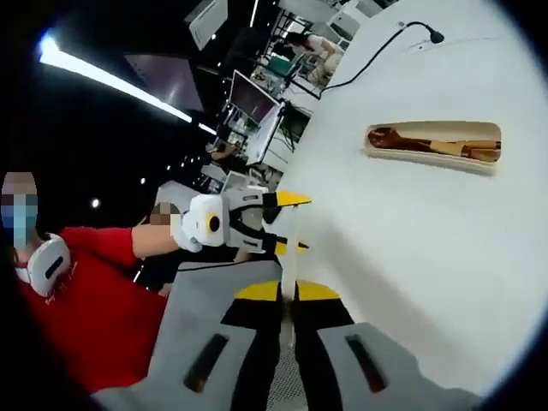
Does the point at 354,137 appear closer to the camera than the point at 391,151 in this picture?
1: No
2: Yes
1
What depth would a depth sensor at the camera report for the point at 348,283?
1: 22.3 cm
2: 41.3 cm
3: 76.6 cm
1
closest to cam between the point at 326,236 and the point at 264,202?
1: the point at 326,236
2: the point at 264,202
2
